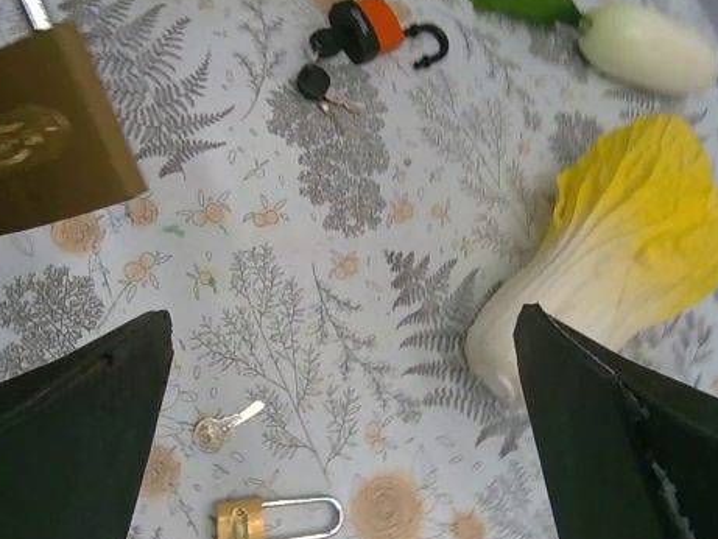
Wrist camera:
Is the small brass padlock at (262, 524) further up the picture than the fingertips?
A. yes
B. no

B. no

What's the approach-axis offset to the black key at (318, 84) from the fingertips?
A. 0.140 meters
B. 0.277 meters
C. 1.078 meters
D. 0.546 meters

B. 0.277 meters

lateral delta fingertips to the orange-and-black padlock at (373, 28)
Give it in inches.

right by 0.7 inches

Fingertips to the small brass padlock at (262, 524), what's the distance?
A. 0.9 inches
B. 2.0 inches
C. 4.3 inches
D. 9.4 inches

D. 9.4 inches

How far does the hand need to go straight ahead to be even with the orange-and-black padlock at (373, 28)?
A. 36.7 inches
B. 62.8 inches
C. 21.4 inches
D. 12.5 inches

D. 12.5 inches

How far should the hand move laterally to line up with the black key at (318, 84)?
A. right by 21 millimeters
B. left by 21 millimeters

B. left by 21 millimeters

